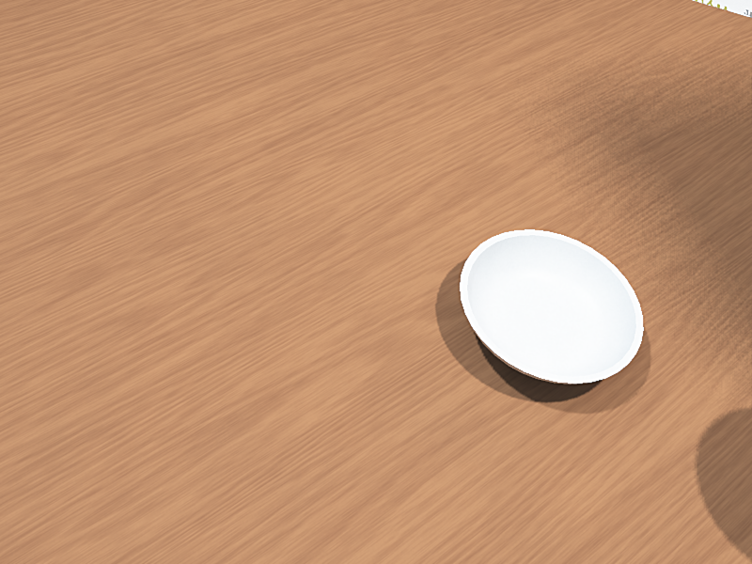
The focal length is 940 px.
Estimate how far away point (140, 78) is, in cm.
44.8
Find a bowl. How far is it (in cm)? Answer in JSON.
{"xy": [551, 306], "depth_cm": 40.2}
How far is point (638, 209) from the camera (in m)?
0.456
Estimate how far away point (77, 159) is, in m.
0.409
